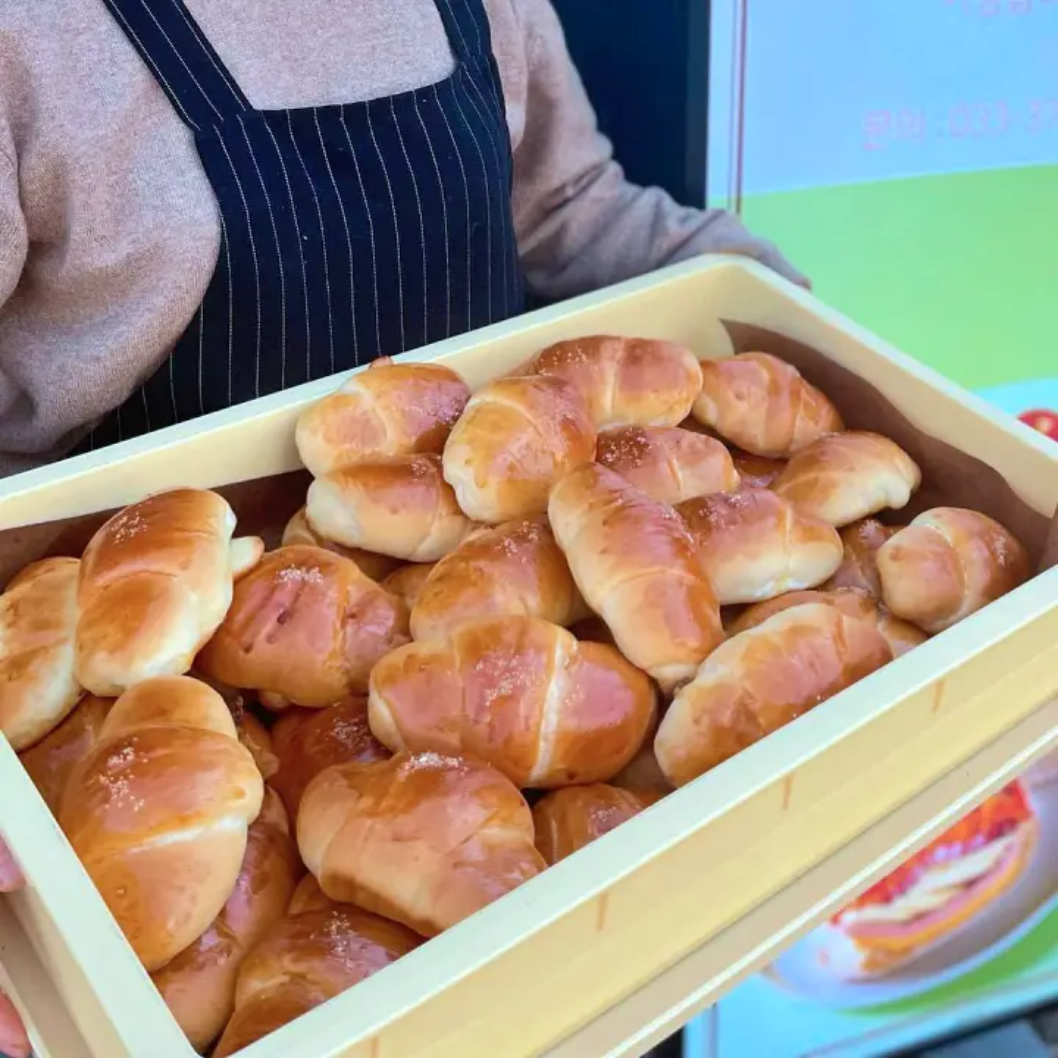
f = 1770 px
Question: How big is the glazed bread roll at <515, 703> along its longest side? A rough figure will do.
Answer: It's 0.10 m long.

Question: What distance separates the glazed bread roll at <515, 703> from the camera? A rough figure will do.
Answer: 0.65 m.

Question: How wide is the glazed bread roll at <515, 703>, so I know how far to open the claw? A rough figure will do.
Answer: 0.06 m or so.

